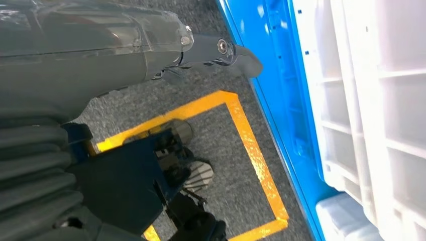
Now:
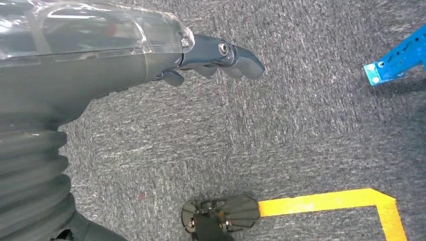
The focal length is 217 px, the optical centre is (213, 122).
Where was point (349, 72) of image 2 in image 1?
out of view
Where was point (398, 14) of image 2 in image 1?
out of view
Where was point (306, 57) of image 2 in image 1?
out of view
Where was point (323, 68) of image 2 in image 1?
out of view
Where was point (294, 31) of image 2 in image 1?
out of view
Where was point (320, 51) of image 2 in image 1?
out of view
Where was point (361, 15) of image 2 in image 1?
out of view
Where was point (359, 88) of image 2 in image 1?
out of view
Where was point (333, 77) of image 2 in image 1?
out of view
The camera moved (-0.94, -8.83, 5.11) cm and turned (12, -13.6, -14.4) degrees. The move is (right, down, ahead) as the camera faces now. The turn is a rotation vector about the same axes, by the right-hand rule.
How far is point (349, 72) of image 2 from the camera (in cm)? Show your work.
Same point in image 1: out of view, so can't triangulate
Estimated depth ≈ 44.6 cm
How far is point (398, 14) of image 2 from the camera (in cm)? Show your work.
Same point in image 1: out of view, so can't triangulate
Estimated depth ≈ 43.0 cm
